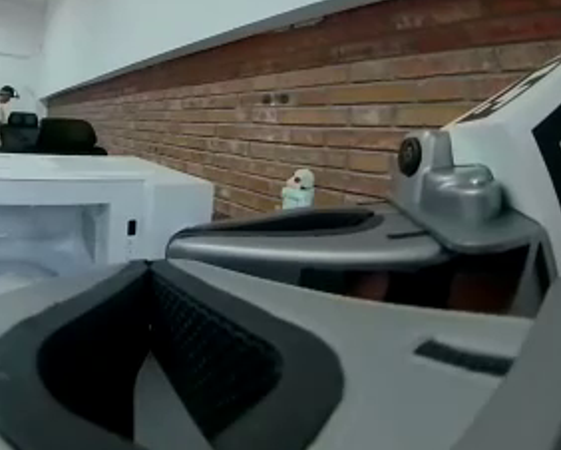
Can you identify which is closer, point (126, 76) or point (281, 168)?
point (281, 168)

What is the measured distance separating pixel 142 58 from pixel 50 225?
1089mm

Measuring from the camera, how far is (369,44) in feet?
2.493

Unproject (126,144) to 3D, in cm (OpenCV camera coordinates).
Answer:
(-93.5, -47.0, 167.6)

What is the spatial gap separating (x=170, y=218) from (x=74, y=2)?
9.909 ft

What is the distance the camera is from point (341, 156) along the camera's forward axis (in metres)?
0.888

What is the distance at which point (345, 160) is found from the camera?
885mm

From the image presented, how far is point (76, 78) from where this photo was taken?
188.5 centimetres

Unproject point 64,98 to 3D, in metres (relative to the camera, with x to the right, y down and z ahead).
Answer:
(-2.374, -1.334, 2.589)

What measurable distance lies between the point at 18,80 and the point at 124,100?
10.783 ft

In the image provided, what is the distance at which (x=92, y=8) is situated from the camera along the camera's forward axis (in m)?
1.557

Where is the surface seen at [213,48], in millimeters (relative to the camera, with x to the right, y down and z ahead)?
(-228, -709, 1087)

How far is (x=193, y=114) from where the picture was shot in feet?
4.029

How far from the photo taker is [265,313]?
81 mm

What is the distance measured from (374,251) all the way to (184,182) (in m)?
0.328

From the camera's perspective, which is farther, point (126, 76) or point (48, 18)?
point (48, 18)

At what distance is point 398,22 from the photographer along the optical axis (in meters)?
0.701

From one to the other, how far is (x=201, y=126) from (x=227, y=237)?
3.931 feet

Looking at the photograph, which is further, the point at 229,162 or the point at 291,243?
the point at 229,162

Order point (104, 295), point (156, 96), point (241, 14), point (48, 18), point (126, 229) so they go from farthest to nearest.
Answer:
point (48, 18), point (156, 96), point (241, 14), point (126, 229), point (104, 295)

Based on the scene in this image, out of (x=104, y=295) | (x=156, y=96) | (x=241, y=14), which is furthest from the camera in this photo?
(x=156, y=96)

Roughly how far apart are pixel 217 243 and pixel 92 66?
2.228 metres

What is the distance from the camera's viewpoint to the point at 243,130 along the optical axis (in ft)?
3.539
